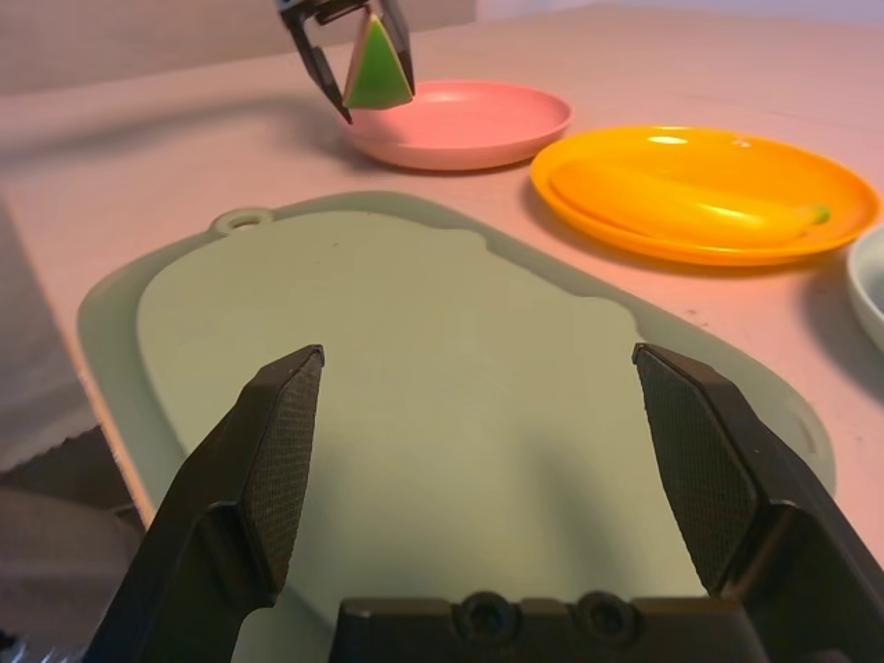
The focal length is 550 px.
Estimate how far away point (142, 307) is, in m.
0.260
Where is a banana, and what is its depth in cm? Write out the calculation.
Position in the image: (645, 203)
Endpoints: (550, 183), (803, 234)
Span in the image = sqrt((803 - 550)**2 + (234 - 183)**2) = 258 px
Real span ~ 13.5 cm
Distance from the camera = focal length * real span / span in the image = 550 * 13.5 / 258 = 28.8 cm
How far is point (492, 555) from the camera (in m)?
0.160
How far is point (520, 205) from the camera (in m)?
0.347
